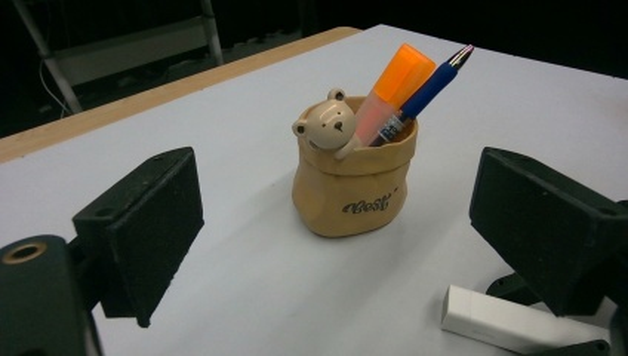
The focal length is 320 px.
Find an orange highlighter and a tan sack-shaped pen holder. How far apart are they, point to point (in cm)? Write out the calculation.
Orange highlighter: at (411, 67), depth ≈ 19.8 cm
Tan sack-shaped pen holder: at (350, 190), depth ≈ 20.4 cm
Gap in the image plane ≈ 8.4 cm
Depth gap = 20.4 - 19.8 = 0.6 cm
Total distance = √(gap in the image plane² + depth gap²) = √(8.4² + 0.6²) = 8.4 cm
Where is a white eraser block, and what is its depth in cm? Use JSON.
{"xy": [489, 319], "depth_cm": 16.9}
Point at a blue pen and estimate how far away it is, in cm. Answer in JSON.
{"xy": [446, 71], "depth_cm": 19.3}
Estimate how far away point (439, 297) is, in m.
0.200
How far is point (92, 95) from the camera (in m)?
1.842
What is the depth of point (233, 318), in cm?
19.3
